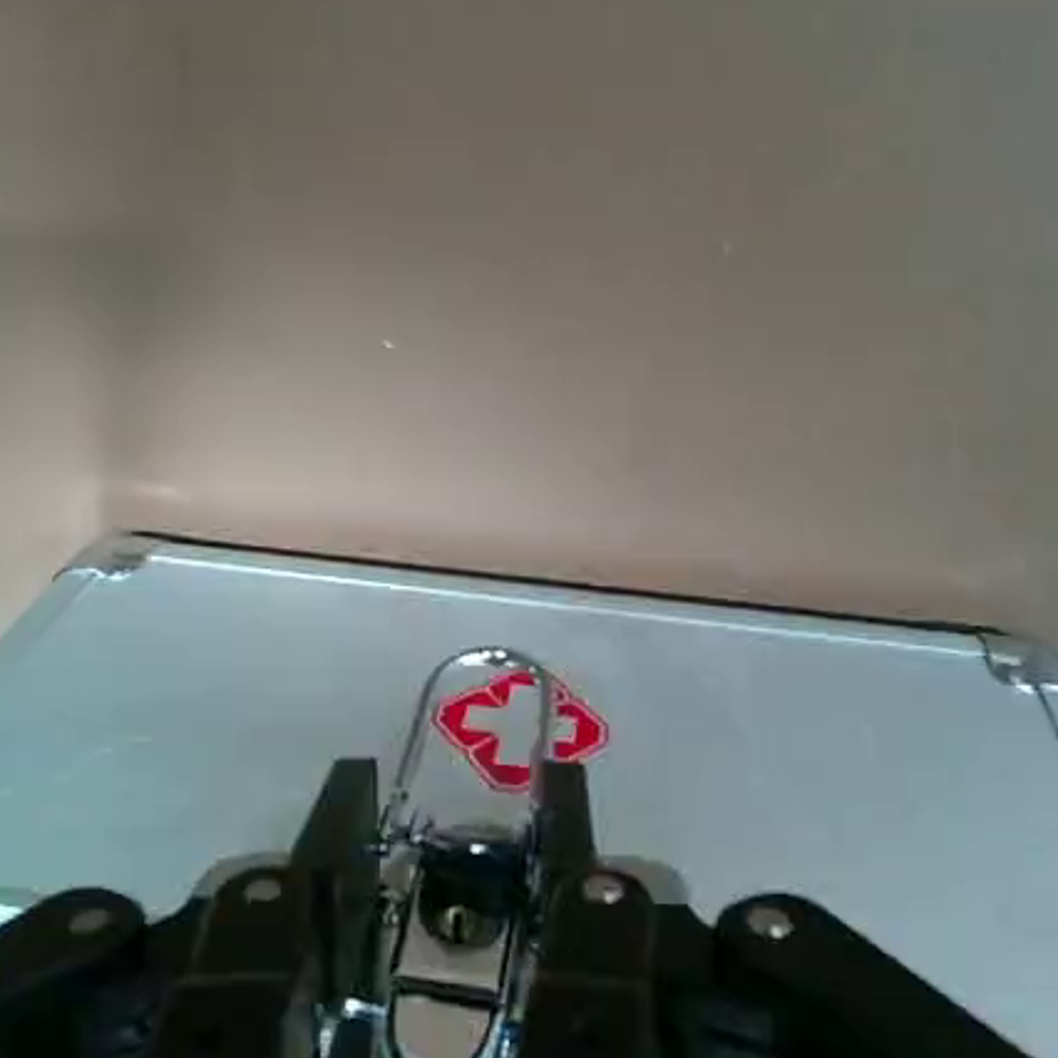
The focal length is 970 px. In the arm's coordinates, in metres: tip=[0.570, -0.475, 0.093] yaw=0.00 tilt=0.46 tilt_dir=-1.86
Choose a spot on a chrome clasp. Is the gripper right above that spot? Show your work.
Chrome clasp: pixel (450, 1012)
Spot straight below the gripper: (462, 812)
Error right in the image ≈ 0.004 m
Error up in the image ≈ -0.006 m
Image right, in the arm's axes = (cos(yaw), sin(yaw)) = (cos(0.00), sin(0.00)) = (1.000, 0.000)
Image up, in the arm's axes = (-sin(yaw), cos(yaw)) = (0.000, 1.000)
Move = error right × image right + error up × image up = 0.004 × (1.000, 0.000) + (-0.006) × (0.000, 1.000) = (0.004, -0.006) m
New position = tip + move = (0.570, -0.475) + (0.004, -0.006) = (0.574, -0.481) m
Distance to move = √(0.004² + (-0.006)²) = 0.007 m
Lined up (within 0.02 m)? 0.007 < 0.02, so yes
